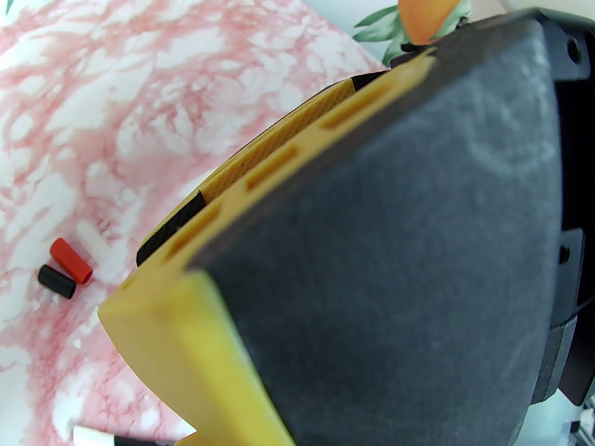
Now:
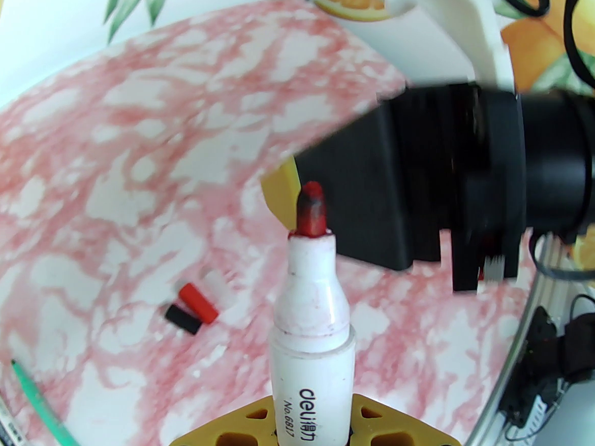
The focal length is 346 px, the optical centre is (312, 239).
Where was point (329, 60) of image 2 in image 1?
out of view
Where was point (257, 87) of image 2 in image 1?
[144, 28]
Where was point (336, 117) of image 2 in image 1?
[228, 47]
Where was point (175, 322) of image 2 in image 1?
[49, 287]
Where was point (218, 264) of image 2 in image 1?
[91, 214]
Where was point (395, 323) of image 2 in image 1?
hidden
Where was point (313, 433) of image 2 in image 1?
moved
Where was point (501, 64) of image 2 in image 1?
moved
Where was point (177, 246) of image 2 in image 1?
[50, 200]
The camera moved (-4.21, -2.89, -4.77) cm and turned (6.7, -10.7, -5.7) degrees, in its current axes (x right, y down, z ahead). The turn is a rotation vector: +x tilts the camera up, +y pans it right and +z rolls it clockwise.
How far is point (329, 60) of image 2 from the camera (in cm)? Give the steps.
Same point in image 1: out of view, so can't triangulate
Depth ≈ 49.9 cm
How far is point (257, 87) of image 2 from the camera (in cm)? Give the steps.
Same point in image 1: (144, 28)
Lens distortion: too large to triangulate
Depth ≈ 41.6 cm
